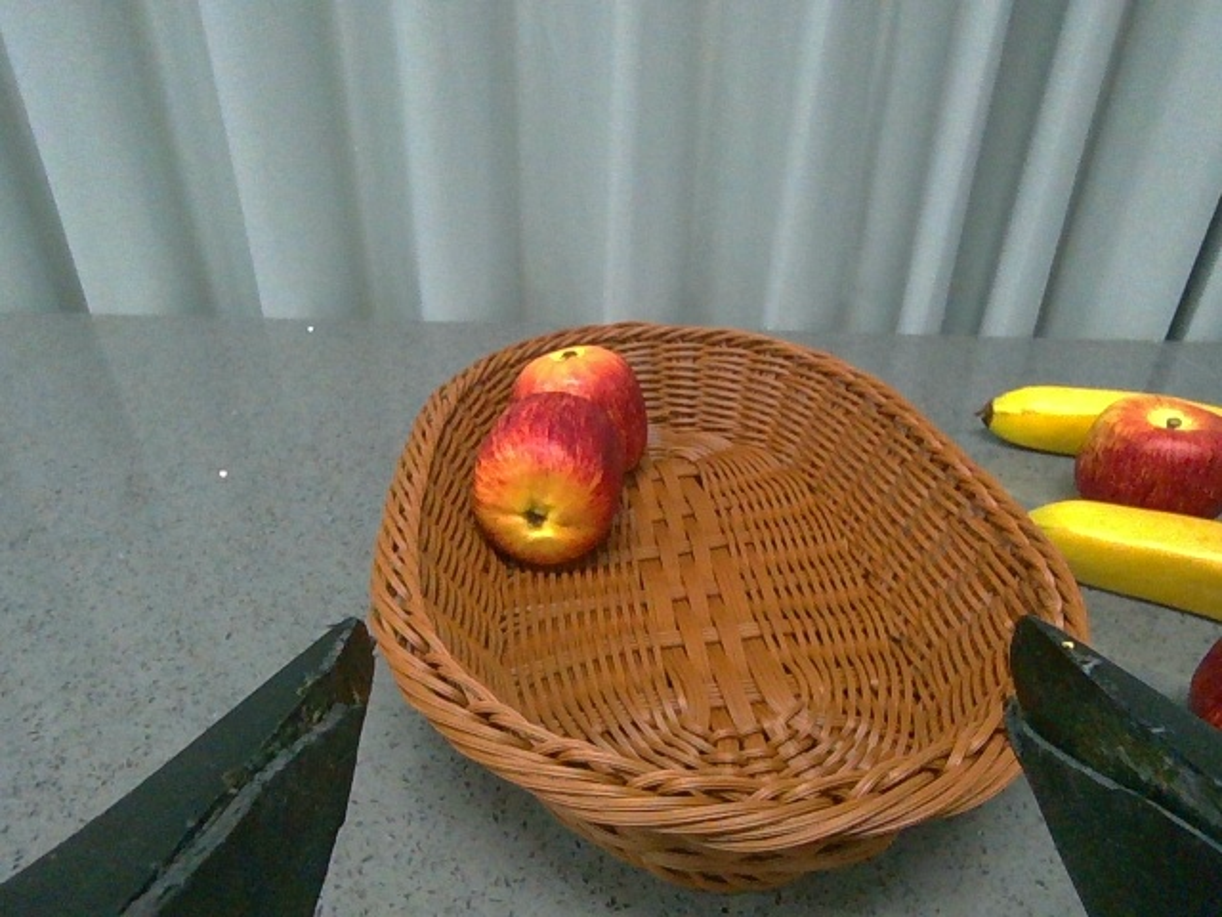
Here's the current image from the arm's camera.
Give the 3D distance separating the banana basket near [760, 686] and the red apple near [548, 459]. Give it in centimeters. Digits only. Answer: 12.1
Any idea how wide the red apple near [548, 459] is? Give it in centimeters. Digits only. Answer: 6.1
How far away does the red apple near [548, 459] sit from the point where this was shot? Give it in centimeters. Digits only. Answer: 31.1
